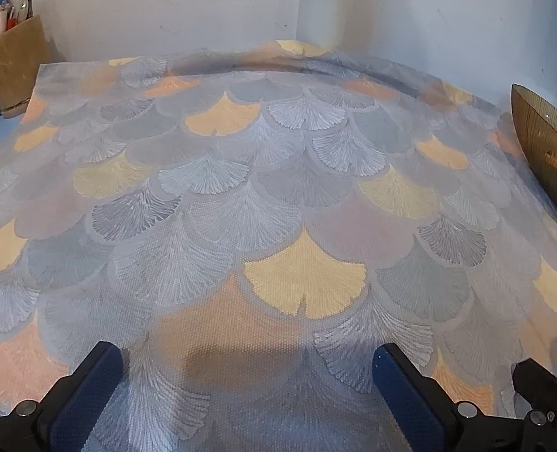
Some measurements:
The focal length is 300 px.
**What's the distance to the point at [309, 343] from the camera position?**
112 mm

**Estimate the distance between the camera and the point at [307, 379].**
102 mm

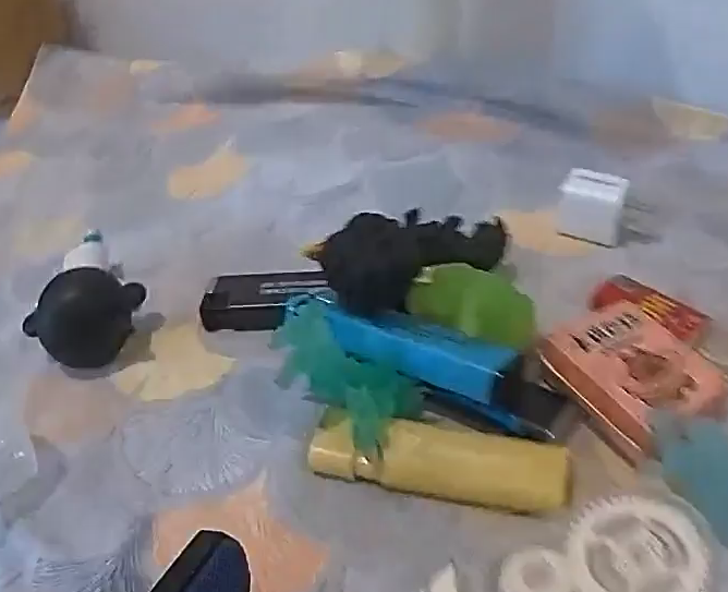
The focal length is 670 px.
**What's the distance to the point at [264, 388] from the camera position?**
238 mm

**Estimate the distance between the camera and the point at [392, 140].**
350 mm

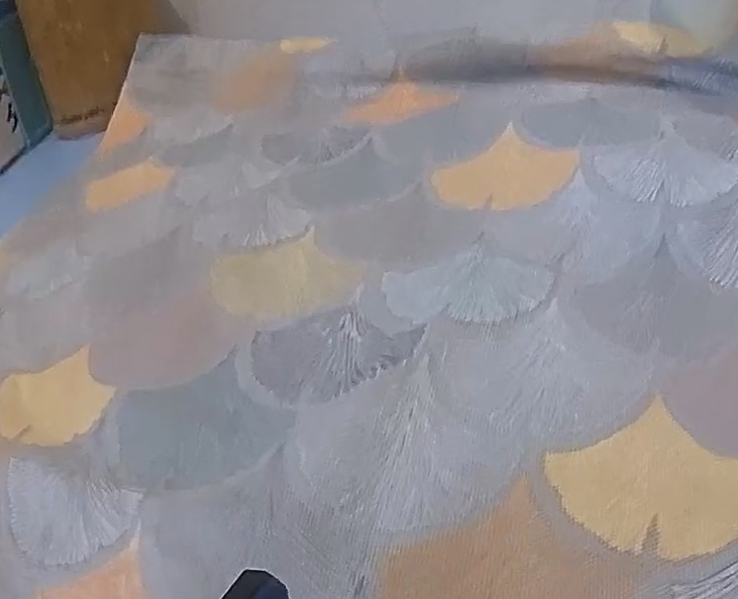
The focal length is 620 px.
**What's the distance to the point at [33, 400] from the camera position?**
189 mm

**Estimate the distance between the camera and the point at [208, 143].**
315 mm

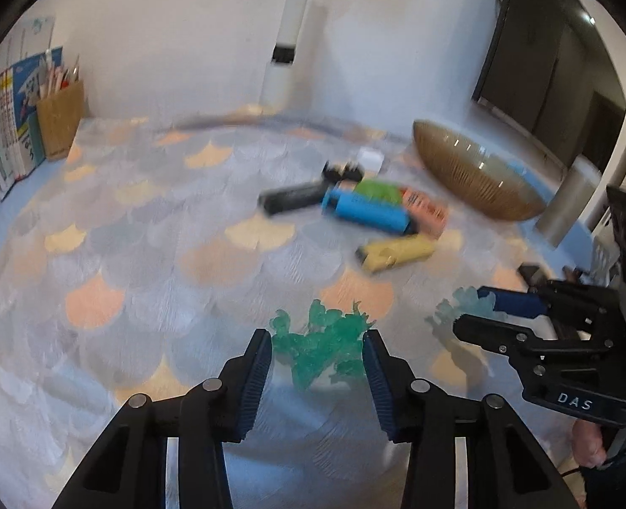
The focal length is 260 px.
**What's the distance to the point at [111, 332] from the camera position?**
115 mm

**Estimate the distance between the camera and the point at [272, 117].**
324 mm

